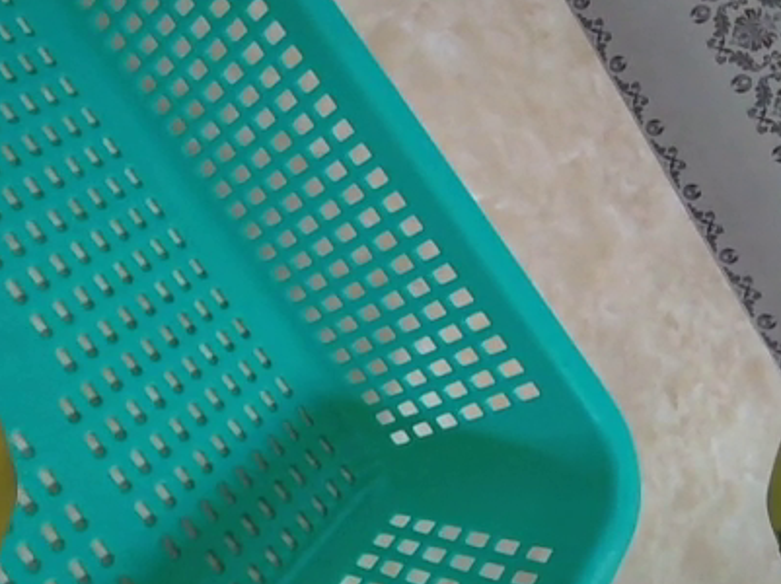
**how far forward must the claw go to be level with the teal basket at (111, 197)
Tell me briefly.**
7.8 inches or so.

**How should I move, left or right, to get my gripper in line with the teal basket? Answer in a sentence.**
For the teal basket, it's left.

